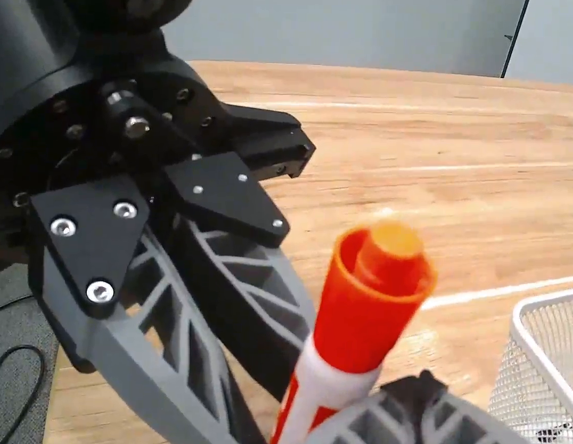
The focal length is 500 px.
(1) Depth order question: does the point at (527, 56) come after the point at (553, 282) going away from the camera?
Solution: yes
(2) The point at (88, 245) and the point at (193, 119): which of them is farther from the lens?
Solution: point at (193, 119)
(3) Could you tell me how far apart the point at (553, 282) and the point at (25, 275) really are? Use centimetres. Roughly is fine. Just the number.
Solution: 137
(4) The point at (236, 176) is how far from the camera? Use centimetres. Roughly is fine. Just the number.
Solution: 17
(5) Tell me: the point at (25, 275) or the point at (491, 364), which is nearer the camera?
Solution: point at (491, 364)
